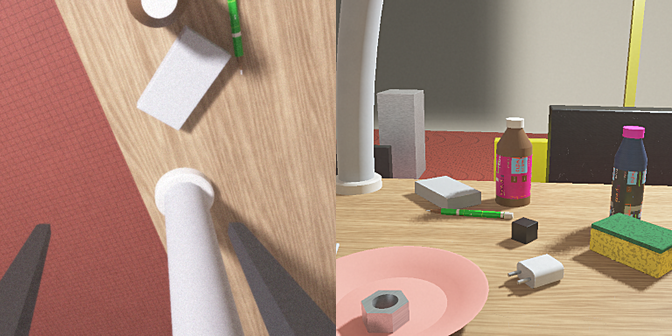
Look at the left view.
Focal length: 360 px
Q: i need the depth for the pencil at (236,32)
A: Approx. 455 millimetres.
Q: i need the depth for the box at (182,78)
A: Approx. 465 millimetres.
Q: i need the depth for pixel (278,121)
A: Approx. 529 millimetres.
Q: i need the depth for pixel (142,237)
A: Approx. 1467 millimetres.
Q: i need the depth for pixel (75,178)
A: Approx. 1310 millimetres.
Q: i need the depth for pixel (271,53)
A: Approx. 480 millimetres.
